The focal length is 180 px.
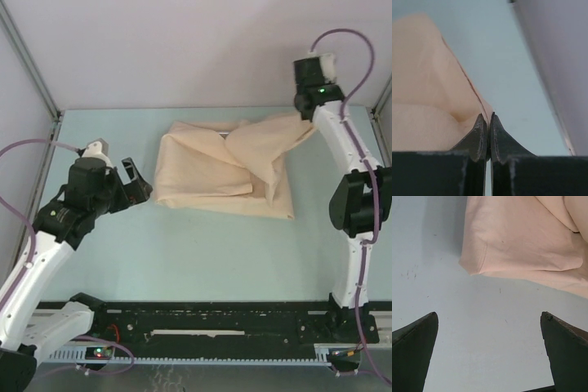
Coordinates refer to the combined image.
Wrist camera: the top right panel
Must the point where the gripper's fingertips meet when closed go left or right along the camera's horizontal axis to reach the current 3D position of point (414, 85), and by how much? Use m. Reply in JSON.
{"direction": "left", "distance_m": 0.123}

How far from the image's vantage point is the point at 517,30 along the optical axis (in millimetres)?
419

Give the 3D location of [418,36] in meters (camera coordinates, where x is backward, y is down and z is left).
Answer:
(-0.287, -0.100, 0.117)

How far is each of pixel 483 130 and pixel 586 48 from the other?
1.153ft

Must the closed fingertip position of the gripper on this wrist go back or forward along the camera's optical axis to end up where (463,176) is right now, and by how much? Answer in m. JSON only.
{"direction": "back", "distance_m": 0.118}

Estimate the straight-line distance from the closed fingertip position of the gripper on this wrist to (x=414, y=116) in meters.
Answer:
0.18

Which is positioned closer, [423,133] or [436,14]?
[423,133]

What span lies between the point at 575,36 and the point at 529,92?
155 mm

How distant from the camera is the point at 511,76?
0.40m

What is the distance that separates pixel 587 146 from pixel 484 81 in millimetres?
330

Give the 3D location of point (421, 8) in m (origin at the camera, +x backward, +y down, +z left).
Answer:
(-0.337, -0.173, 0.133)

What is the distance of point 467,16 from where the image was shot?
0.37 metres

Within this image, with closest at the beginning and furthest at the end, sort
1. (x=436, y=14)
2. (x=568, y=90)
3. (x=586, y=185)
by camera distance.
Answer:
(x=586, y=185)
(x=436, y=14)
(x=568, y=90)

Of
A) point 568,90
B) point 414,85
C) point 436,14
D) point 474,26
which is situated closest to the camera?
point 414,85

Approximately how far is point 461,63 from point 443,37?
0.204 ft

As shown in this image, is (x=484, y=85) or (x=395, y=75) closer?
(x=395, y=75)

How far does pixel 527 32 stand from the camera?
16.87 inches

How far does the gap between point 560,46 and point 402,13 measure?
344mm

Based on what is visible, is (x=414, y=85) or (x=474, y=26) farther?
(x=474, y=26)

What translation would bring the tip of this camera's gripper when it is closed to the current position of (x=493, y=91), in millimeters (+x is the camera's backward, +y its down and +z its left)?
(-232, -31, -8)

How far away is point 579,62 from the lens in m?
0.39

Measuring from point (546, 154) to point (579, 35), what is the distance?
0.28 m

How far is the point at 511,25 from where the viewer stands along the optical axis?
0.41 metres

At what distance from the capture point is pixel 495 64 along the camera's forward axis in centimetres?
38.9

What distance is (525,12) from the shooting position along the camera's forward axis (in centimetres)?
44.4

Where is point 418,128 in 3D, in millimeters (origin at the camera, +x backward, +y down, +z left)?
(-278, 48, 114)

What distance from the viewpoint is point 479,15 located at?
0.38 m
